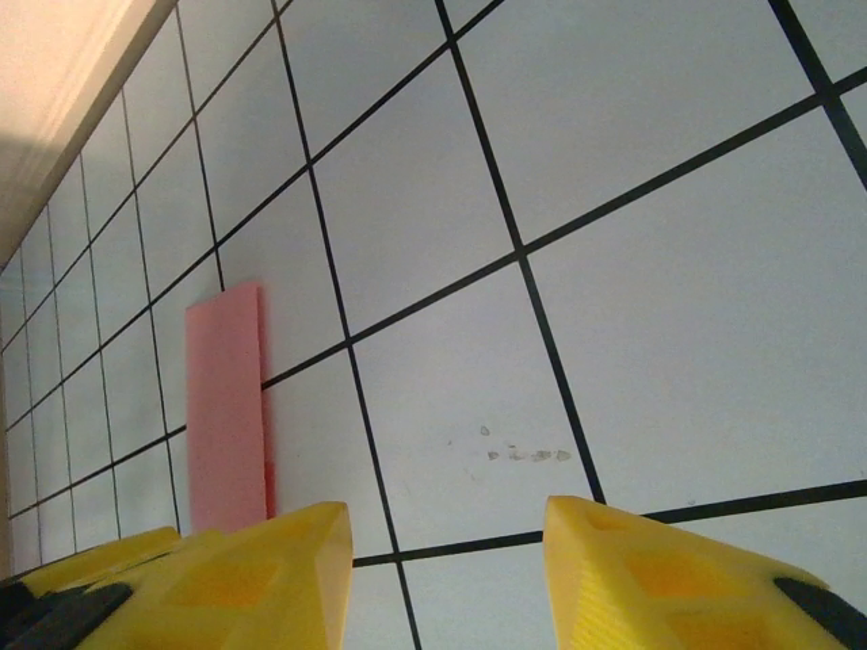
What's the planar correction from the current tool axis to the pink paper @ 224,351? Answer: Go 5.2in to the left and 3.4in down.
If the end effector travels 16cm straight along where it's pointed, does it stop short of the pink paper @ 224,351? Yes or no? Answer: Yes
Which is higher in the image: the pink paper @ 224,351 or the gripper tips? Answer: In the image, the pink paper @ 224,351 appears higher than the gripper tips.
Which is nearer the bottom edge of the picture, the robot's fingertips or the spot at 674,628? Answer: The spot at 674,628 is nearer the bottom of the picture than the robot's fingertips.
